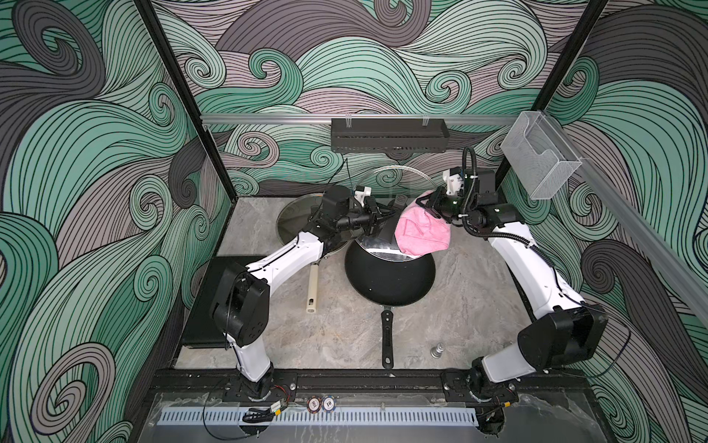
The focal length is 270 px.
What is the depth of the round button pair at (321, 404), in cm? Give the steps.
Opposite edges: (306, 404), (336, 404)
True size ≈ 8.1 cm
Apparent size = 336 − 306 = 30 px
Distance = focal length × true size ÷ apparent size = 270 × 8.1 ÷ 30 = 72.9 cm
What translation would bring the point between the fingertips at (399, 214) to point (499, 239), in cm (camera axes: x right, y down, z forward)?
15.5, 5.2, -22.4
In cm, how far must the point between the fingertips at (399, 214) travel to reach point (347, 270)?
28.1
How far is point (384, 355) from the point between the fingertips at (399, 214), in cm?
37.7
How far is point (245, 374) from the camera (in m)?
0.616
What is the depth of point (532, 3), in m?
0.731
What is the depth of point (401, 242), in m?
0.774
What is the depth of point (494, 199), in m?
0.601
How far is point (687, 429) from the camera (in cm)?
54.1
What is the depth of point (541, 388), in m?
0.759
